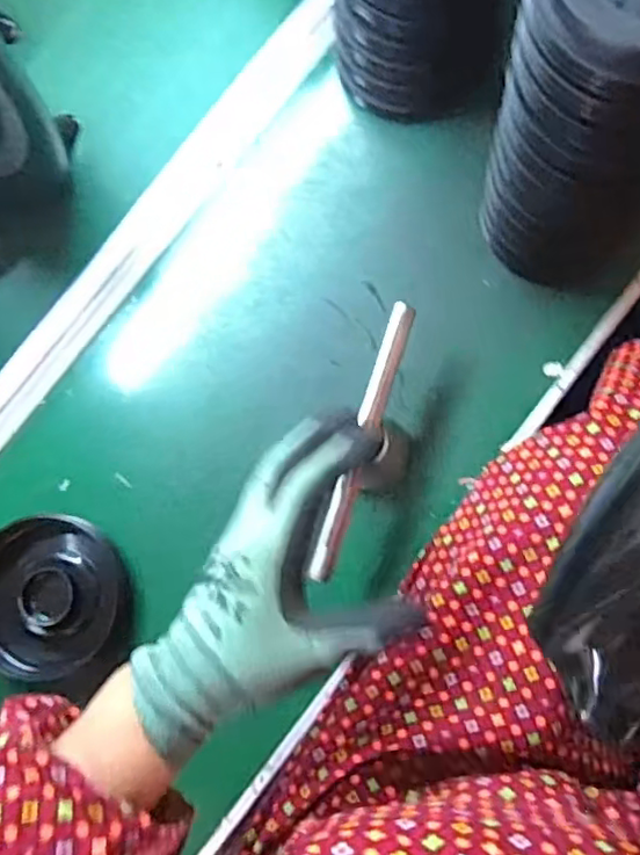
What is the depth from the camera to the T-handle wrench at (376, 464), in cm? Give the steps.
Opposite edges: (414, 309), (325, 581)
Physical span across the line of sight ≈ 21.0 cm
Span in the image = √((414 - 325)² + (581 - 309)²) = 286 px
Focal length ≈ 710 px
Distance from the camera = focal length · physical span / span in the image = 710 · 21.0 / 286 = 52.1 cm
